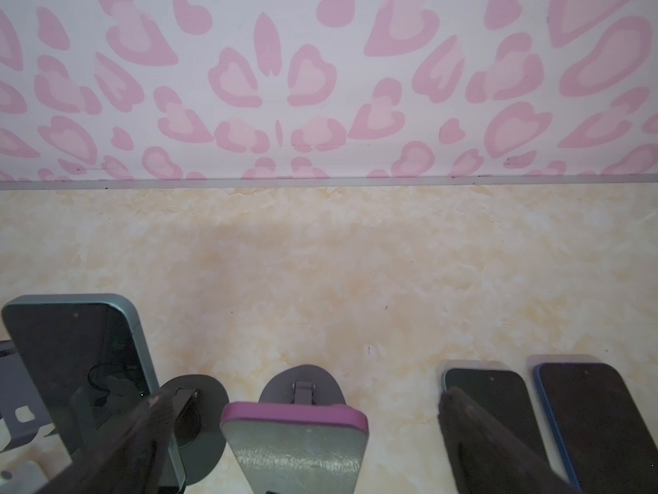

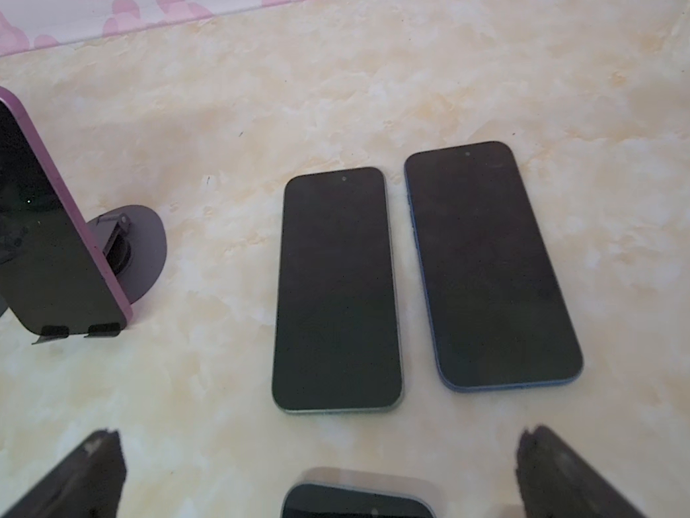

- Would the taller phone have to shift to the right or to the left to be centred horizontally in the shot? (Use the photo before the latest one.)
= right
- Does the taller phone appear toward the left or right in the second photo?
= right
